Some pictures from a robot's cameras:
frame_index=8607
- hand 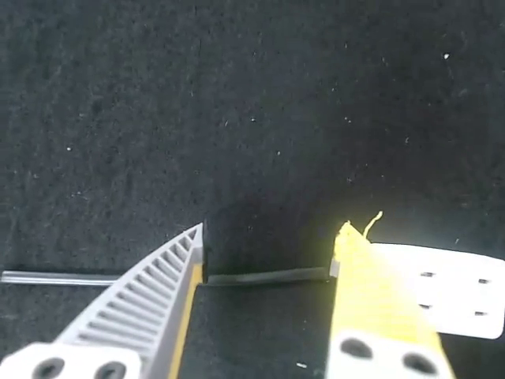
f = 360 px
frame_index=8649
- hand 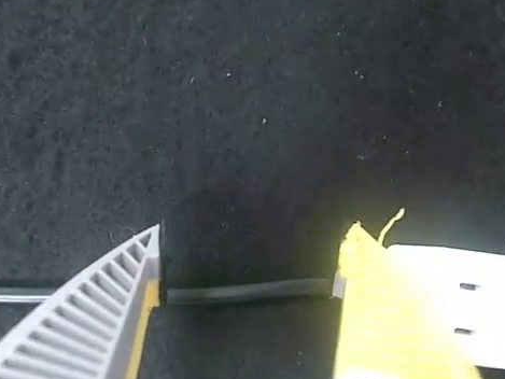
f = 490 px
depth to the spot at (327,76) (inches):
6.1
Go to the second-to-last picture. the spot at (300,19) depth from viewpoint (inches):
6.2
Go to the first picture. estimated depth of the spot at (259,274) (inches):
5.8
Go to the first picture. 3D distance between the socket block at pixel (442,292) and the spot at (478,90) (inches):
3.6
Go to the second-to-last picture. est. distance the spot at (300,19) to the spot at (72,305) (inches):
5.9
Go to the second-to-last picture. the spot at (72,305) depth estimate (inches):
5.5
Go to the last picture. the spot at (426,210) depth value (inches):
6.2
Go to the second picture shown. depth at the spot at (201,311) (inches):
5.7
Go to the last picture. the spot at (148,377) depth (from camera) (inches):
5.6
